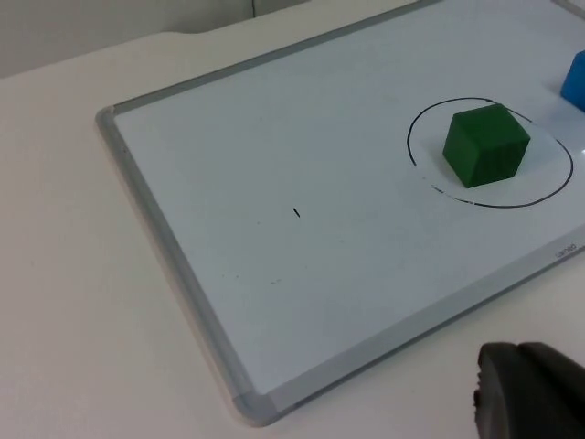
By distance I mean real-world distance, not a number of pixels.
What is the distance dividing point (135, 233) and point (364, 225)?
204 millimetres

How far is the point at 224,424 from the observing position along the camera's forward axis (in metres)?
0.388

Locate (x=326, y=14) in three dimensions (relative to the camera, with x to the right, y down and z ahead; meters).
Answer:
(0.040, -0.281, 0.737)

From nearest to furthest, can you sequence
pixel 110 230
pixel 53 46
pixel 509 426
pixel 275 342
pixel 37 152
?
pixel 509 426, pixel 275 342, pixel 110 230, pixel 37 152, pixel 53 46

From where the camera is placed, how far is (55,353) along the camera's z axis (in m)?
0.429

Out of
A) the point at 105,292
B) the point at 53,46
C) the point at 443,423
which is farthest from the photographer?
the point at 53,46

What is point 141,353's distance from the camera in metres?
0.426

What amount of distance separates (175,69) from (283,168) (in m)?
0.221

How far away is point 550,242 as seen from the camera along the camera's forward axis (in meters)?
0.477

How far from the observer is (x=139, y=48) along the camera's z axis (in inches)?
27.53

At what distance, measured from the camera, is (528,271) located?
46.0cm

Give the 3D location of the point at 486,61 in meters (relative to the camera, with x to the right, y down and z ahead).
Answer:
(0.218, -0.192, 0.648)

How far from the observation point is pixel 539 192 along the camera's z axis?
51.4cm

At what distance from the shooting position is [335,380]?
0.405 metres

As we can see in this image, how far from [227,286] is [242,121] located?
0.212m

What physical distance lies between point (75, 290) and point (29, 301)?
36mm

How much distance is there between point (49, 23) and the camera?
2.147ft

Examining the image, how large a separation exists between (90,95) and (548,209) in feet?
1.627

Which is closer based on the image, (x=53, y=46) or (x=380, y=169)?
(x=380, y=169)

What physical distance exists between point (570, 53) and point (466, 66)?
0.124 meters

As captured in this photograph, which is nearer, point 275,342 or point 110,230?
point 275,342

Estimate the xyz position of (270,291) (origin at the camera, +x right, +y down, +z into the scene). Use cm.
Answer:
(-2.1, 5.0, 45.6)
